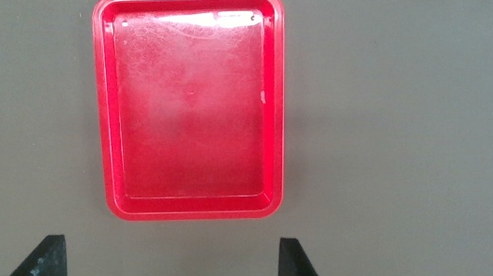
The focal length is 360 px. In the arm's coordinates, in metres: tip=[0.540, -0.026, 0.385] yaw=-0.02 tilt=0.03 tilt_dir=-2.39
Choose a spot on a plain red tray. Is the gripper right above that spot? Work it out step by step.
Plain red tray: pixel (190, 60)
Where the gripper would land: (196, 117)
Offset right in the picture ≈ -0.008 m
Offset up in the picture ≈ 0.086 m
Picture right, in the arm's axes = (cos(yaw), sin(yaw)) = (cos(-0.02), sin(-0.02)) = (1.000, -0.020)
Picture up, in the arm's axes = (-sin(yaw), cos(yaw)) = (0.020, 1.000)
Move = offset right * picture right + offset up * picture up = -0.008 * (1.000, -0.020) + 0.086 * (0.020, 1.000) = (-0.006, 0.086) m
New position = tip + move = (0.540, -0.026) + (-0.006, 0.086) = (0.534, 0.060) m
Length of the move = sqrt((-0.006)^2 + 0.086^2) = 0.086 m
Lined up (within 0.02 m)? 0.086 >= 0.02, so no
